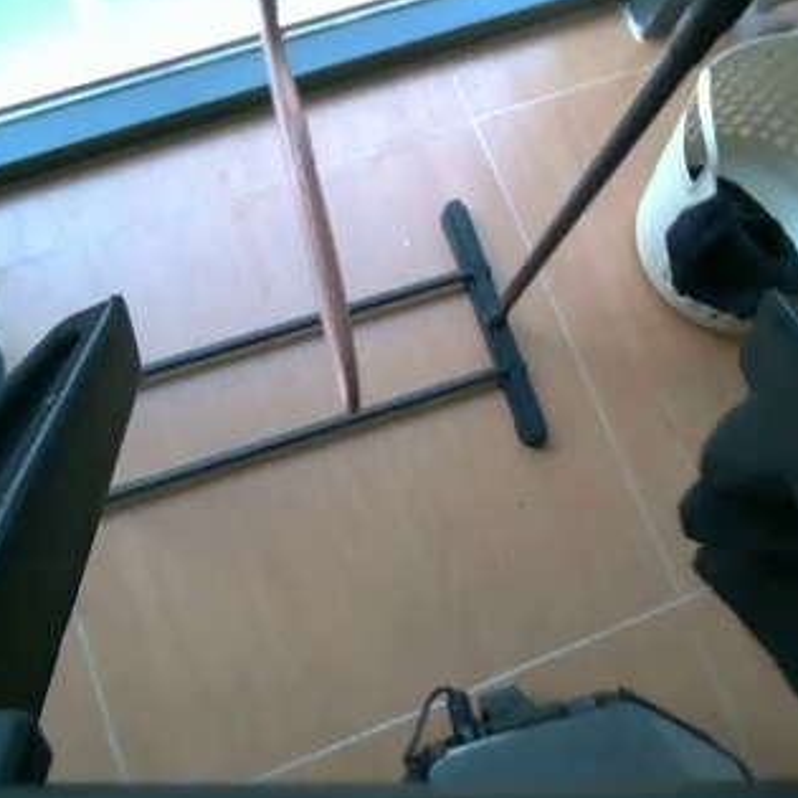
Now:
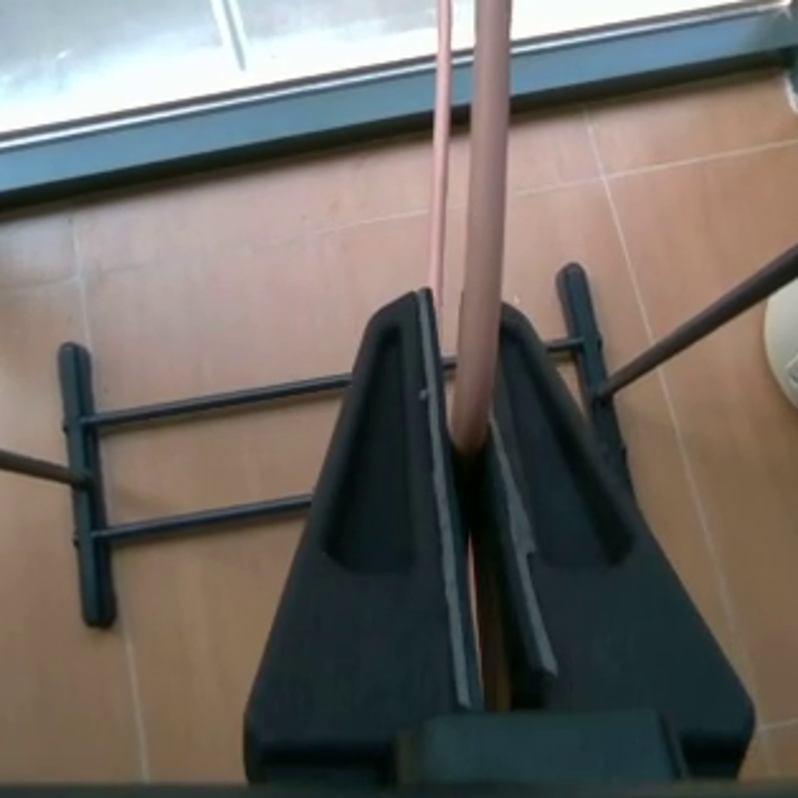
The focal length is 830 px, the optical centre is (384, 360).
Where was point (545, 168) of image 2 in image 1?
[418, 118]
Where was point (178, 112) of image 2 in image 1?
[48, 105]
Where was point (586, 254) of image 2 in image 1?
[466, 191]
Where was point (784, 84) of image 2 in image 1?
[625, 16]
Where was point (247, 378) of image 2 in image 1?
[158, 350]
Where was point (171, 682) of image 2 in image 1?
[125, 649]
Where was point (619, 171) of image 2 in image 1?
[485, 112]
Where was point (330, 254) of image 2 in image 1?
[223, 223]
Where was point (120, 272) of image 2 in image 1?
[18, 266]
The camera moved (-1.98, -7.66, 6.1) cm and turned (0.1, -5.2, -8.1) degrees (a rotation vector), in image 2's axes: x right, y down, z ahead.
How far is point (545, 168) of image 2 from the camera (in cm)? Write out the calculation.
Same point in image 1: (418, 118)
Lens distortion: small
With the camera's turn undone = (418, 118) rotated by (-0.1, 5.2, 8.1) degrees = (528, 130)
Shift in y = 130 - 168 = -38 px
Pixels from centre = 130 - 360 = -230 px
Depth = (focal length · move down - pixels from centre · move ahead) / shift = (830 · (-7.66) - (-230) · 6.1) / (-38) = (-6357.8 - (-1403)) / (-38) = -4954.8 / (-38) = 130.4 cm
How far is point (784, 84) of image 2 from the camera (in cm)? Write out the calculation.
Same point in image 1: (625, 16)
Lens distortion: small
With the camera's turn undone = (625, 16) rotated by (-0.1, 5.2, 8.1) degrees = (757, 50)
Shift in y = 50 - 84 = -34 px
Pixels from centre = 50 - 360 = -310 px
Depth = (focal length · move down - pixels from centre · move ahead) / shift = (830 · (-7.66) - (-310) · 6.1) / (-34) = (-6357.8 - (-1891)) / (-34) = -4466.8 / (-34) = 131.4 cm
